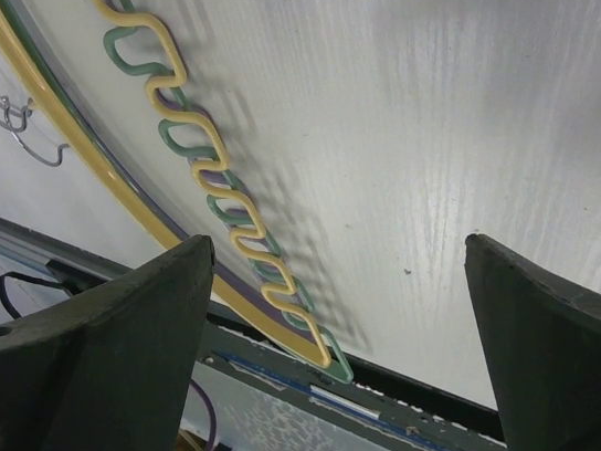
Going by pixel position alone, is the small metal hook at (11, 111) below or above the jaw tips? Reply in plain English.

The small metal hook at (11, 111) appears above the jaw tips in the picture.

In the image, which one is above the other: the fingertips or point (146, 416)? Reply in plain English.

The fingertips appear above point (146, 416) in the image.

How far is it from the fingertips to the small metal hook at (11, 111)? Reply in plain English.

31.4 centimetres, roughly.

